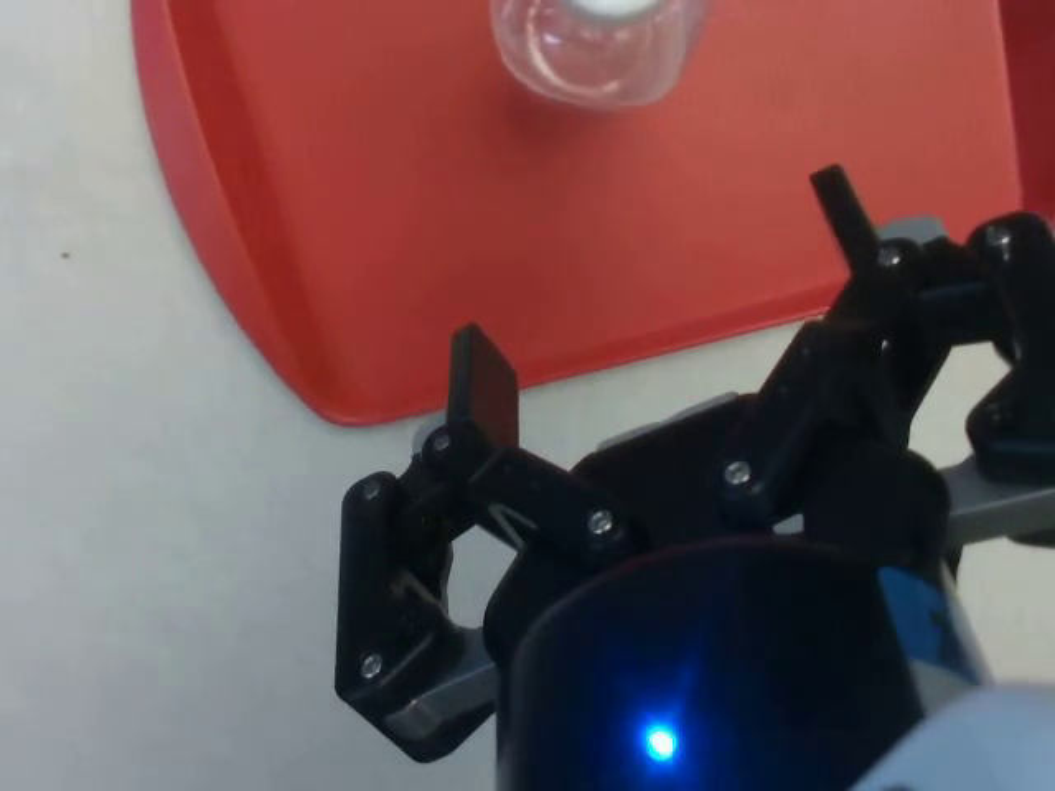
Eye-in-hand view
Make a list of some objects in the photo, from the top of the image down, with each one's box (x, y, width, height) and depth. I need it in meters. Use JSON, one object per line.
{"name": "red tray", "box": [132, 0, 923, 424], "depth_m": 0.455}
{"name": "clear plastic bottle", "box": [490, 0, 219, 109], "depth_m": 0.265}

